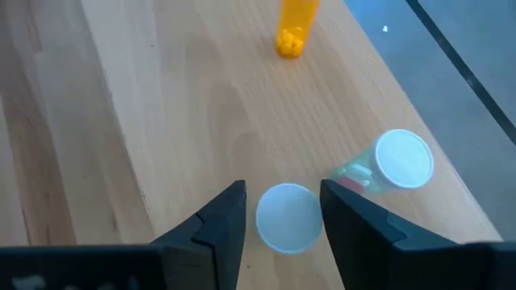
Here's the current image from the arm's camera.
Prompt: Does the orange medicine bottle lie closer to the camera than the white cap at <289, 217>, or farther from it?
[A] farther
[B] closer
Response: A

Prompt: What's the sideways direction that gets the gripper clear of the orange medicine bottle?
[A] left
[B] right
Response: A

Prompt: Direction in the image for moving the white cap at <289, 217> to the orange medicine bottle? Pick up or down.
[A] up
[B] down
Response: A

